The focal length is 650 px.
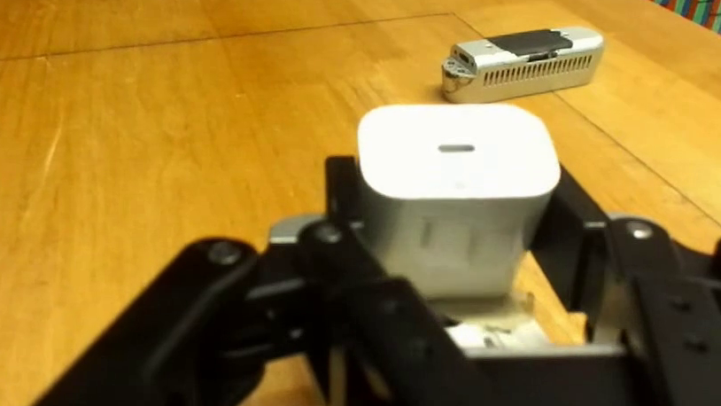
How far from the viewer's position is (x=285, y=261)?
0.12m

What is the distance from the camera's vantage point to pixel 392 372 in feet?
0.27

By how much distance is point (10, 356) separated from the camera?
0.609 ft

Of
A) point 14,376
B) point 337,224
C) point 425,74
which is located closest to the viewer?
point 337,224

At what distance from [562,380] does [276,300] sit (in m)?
0.05

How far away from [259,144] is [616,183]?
0.497 feet

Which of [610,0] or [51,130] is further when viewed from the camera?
[610,0]

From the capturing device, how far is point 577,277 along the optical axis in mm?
141

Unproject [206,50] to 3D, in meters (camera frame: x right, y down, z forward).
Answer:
(-0.088, -0.087, 0.366)

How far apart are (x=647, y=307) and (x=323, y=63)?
0.28 metres

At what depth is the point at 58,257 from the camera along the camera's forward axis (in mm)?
220

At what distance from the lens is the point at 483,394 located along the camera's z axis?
0.252ft

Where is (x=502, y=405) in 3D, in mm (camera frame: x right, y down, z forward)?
(16, 23, 75)

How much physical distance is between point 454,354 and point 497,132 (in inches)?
2.91

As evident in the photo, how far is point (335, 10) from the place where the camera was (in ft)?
1.40

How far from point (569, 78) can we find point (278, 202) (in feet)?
0.58

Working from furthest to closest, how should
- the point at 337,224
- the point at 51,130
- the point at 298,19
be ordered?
the point at 298,19
the point at 51,130
the point at 337,224

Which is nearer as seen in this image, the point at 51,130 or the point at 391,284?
the point at 391,284

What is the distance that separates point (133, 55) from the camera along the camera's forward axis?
0.36 meters

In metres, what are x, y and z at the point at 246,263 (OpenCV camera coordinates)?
(-0.020, 0.010, 0.112)

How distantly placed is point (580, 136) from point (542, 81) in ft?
0.14

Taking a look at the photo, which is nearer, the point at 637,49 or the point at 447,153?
the point at 447,153

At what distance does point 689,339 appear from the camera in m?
0.09
